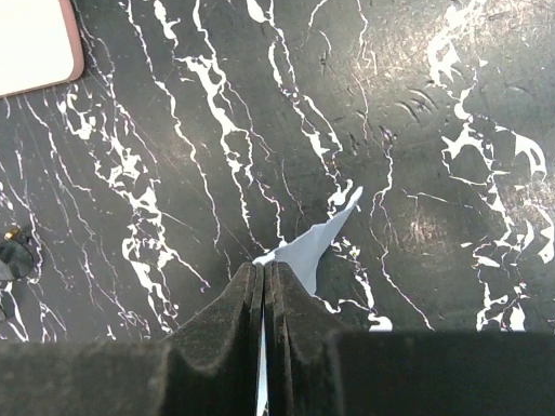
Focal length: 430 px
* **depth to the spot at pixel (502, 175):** 25.2 cm
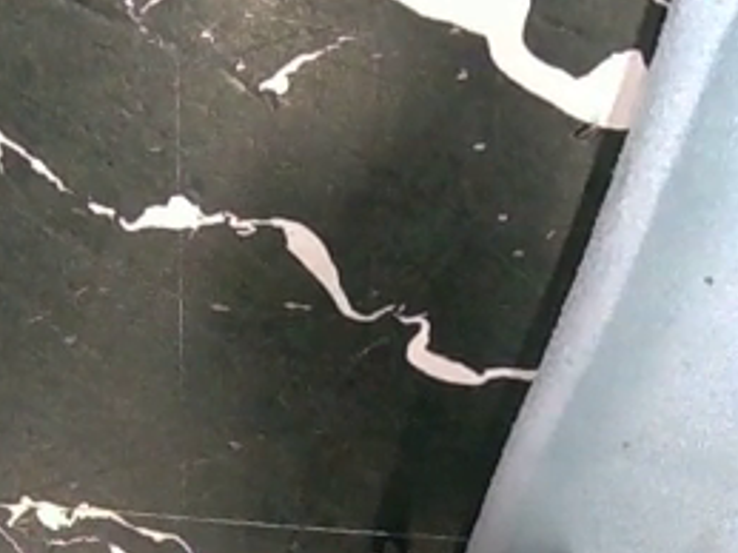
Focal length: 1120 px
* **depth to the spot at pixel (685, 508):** 14.1 cm
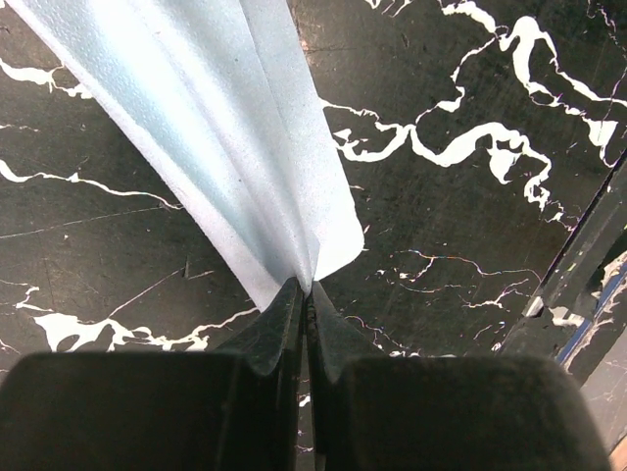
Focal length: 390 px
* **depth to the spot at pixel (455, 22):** 14.0 cm
